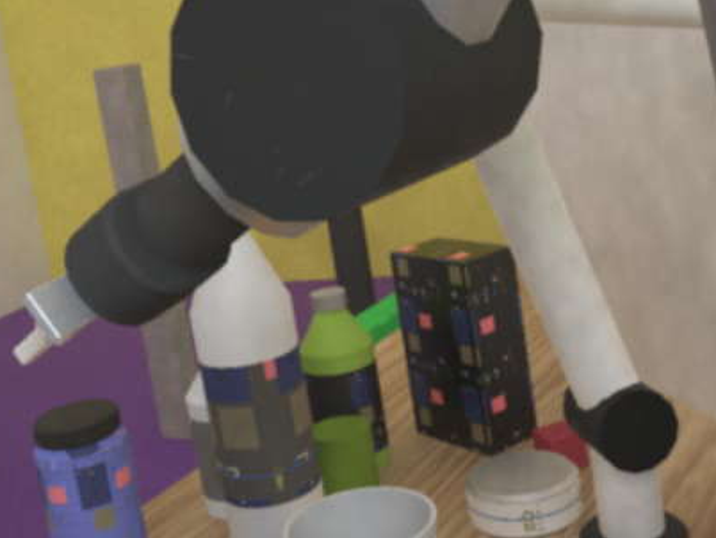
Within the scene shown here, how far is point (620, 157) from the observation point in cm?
101.8

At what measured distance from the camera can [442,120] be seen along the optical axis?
39.1 cm

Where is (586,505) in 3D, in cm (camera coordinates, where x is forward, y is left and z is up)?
(85.4, -17.2, -17.7)

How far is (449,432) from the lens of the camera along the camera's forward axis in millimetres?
1002

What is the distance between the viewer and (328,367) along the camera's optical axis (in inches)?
37.34

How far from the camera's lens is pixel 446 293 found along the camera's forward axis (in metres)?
0.954

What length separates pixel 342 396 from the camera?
0.953m

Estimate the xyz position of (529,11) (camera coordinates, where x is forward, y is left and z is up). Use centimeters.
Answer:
(44.5, -6.9, 10.4)

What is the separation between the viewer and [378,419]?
0.973m

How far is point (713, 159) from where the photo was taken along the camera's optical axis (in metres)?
0.884

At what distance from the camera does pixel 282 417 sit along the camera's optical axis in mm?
834
